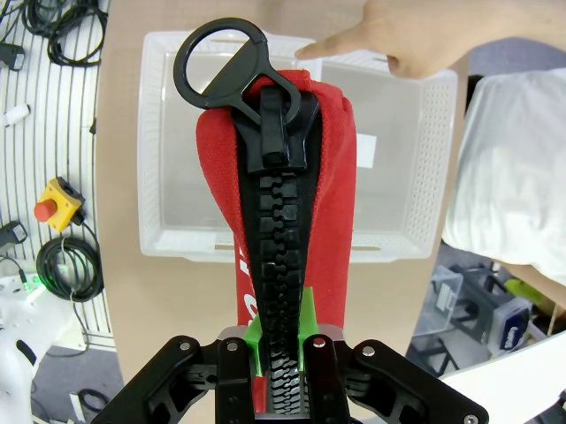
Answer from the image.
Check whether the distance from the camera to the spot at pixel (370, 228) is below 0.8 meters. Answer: yep
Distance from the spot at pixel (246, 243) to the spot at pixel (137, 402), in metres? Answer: 0.066 meters
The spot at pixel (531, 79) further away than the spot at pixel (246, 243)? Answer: yep
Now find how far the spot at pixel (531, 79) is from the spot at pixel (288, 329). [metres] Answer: 0.610 meters
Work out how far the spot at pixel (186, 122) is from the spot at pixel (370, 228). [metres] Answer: 0.330 meters
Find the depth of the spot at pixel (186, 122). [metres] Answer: 0.424 meters
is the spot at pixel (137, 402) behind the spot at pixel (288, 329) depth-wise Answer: nope
